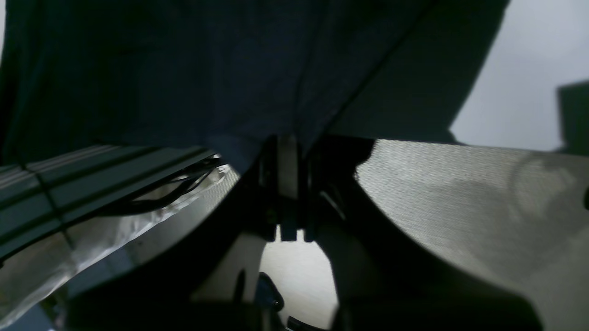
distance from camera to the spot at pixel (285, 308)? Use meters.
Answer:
1.62
